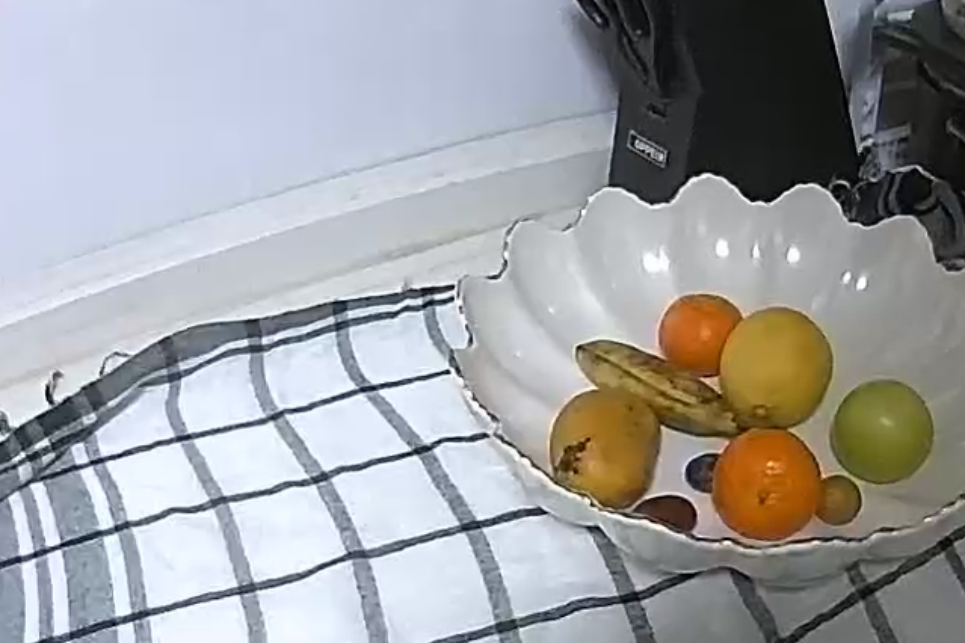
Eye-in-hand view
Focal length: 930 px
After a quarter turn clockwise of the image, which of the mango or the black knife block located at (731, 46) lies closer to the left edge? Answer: the mango
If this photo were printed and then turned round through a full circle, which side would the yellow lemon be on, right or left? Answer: right
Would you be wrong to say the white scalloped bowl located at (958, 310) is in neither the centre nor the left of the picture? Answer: no
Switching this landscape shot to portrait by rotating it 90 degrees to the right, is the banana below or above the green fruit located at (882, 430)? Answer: above
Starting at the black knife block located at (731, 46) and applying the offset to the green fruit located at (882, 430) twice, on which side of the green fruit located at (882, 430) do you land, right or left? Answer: right
